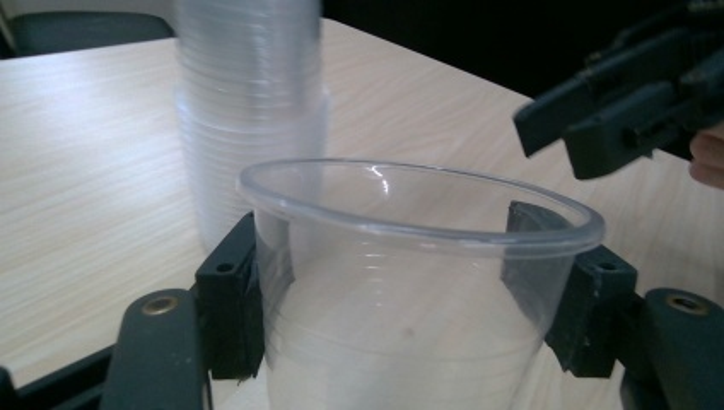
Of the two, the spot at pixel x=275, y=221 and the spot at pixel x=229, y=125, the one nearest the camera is the spot at pixel x=275, y=221.
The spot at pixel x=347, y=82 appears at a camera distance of 43.2 centimetres.
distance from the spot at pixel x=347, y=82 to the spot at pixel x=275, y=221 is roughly 39.8 centimetres
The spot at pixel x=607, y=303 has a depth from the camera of 7.0 centimetres.
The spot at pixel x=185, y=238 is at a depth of 22.1 centimetres.
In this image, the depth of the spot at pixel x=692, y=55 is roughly 17.3 centimetres.
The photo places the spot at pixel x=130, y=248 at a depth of 21.0 centimetres.
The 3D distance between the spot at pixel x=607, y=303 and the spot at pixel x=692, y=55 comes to 17.4 centimetres.
